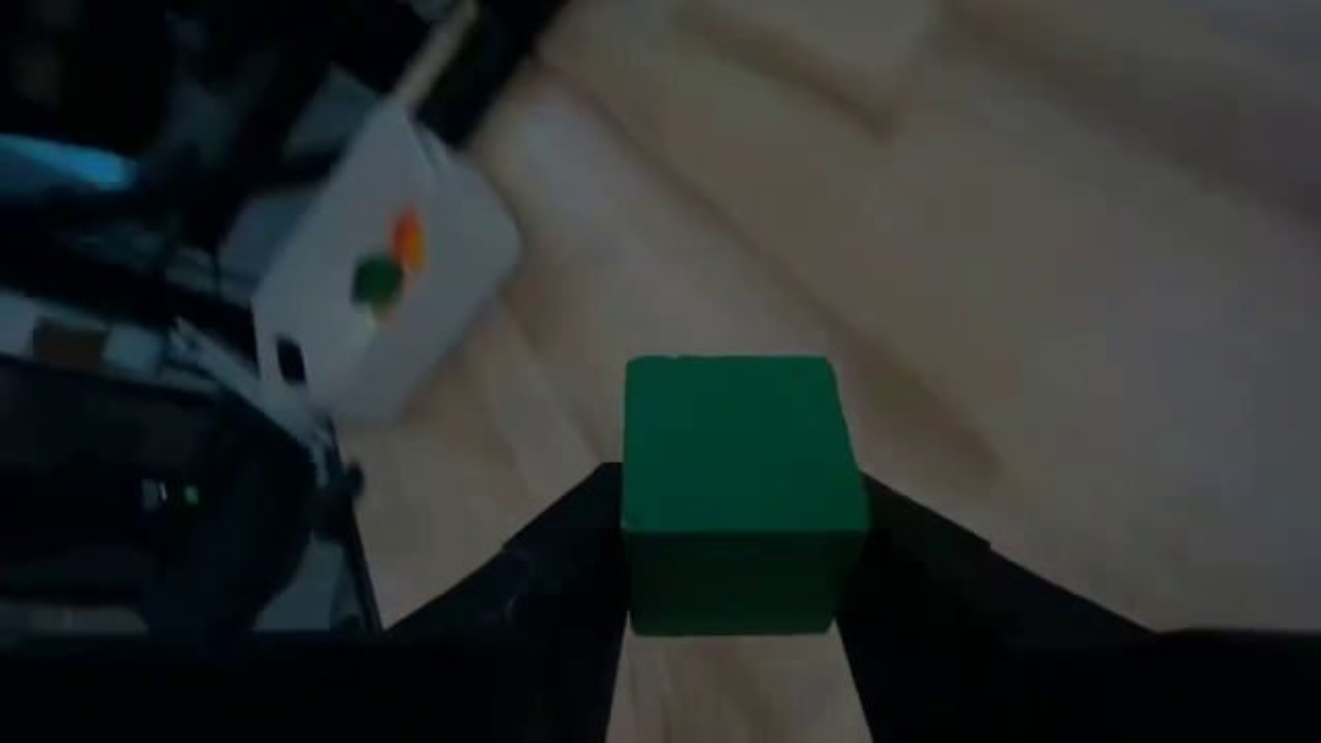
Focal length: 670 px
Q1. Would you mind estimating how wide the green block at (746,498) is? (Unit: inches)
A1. 1.2 in.

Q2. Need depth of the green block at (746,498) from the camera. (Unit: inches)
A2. 3.3 in.

